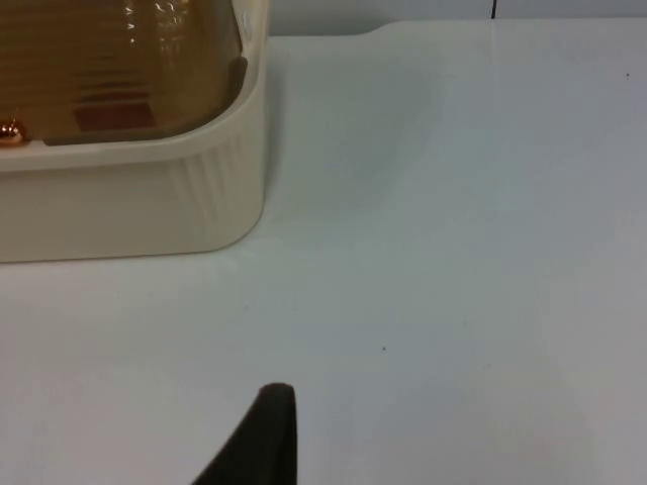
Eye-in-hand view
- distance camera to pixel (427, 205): 52 cm.
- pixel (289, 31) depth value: 75 cm.
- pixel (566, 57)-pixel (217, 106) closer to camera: Pixel (217, 106).
